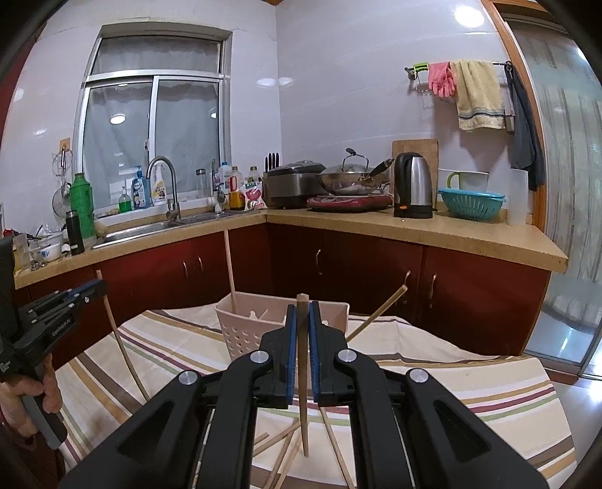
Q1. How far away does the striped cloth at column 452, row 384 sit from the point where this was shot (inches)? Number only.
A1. 11.1

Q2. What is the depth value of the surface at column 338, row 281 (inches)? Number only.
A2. 32.6

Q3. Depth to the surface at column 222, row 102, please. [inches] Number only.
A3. 55.9

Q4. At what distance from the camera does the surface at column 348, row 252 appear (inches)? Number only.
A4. 30.0

